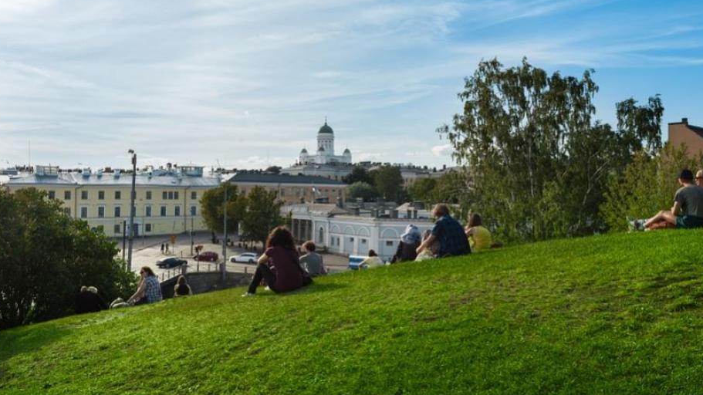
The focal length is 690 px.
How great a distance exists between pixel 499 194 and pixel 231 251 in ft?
149

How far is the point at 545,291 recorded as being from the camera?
11.0 meters

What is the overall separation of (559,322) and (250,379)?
428 cm

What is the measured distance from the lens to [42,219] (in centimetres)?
2818

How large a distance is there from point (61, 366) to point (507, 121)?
33121 millimetres

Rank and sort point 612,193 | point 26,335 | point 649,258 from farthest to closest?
point 612,193 > point 26,335 > point 649,258

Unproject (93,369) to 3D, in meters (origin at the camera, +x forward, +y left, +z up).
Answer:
(11.33, 4.20, -2.80)

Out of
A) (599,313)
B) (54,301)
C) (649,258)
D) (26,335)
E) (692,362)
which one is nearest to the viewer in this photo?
(692,362)

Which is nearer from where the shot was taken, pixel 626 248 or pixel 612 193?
pixel 626 248

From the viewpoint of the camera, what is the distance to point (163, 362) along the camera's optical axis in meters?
10.8

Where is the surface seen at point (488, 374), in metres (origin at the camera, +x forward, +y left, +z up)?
(8.13, -1.61, -2.09)

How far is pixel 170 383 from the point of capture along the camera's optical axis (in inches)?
388

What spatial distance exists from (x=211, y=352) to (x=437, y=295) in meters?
3.84

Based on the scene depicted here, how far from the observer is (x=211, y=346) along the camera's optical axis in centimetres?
1108

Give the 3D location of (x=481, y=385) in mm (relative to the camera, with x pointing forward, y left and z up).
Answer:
(7914, -1492, -2163)

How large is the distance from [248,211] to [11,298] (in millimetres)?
54275

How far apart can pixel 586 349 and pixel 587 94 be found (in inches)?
1396

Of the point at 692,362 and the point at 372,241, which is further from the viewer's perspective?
the point at 372,241

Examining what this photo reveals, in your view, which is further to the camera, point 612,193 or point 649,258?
point 612,193

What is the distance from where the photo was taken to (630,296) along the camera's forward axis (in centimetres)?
999

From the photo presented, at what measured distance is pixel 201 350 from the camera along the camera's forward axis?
36.1ft

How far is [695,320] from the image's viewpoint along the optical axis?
8.62 meters

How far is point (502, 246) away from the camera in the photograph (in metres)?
19.6
